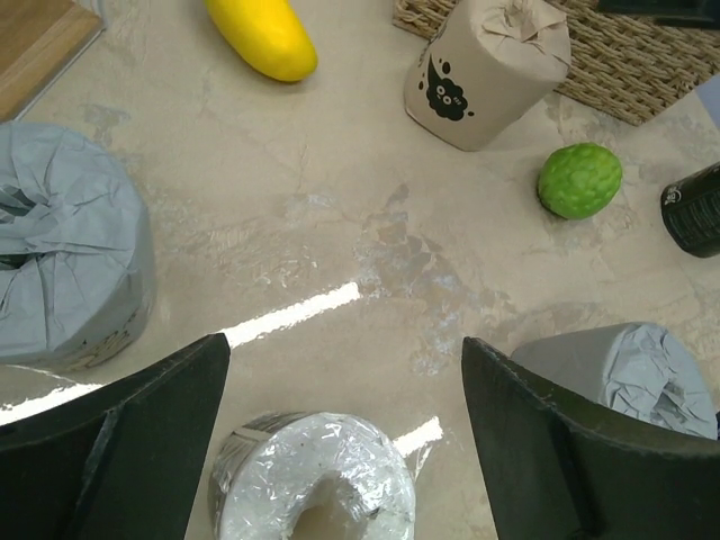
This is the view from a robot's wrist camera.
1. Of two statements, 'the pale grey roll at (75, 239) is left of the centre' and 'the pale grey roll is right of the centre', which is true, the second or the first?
The first.
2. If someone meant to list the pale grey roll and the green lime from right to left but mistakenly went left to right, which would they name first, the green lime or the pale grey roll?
The pale grey roll.
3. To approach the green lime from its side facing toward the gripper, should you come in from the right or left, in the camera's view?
Left.
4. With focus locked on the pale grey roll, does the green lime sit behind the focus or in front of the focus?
Behind the focus.
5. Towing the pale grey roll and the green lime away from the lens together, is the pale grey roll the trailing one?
Yes.
